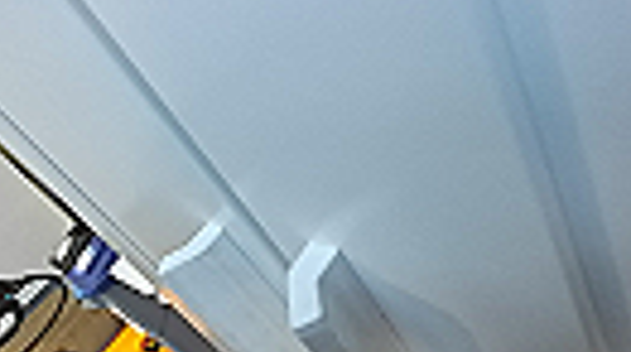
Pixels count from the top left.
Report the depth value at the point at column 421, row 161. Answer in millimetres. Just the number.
91
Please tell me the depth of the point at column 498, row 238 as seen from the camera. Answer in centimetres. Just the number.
9.4
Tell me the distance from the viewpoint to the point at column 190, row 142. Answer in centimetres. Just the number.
15.6
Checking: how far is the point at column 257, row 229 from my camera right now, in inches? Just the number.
6.8
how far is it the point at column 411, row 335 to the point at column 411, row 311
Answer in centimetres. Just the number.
1.9
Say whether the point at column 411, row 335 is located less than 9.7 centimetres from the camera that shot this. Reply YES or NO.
NO
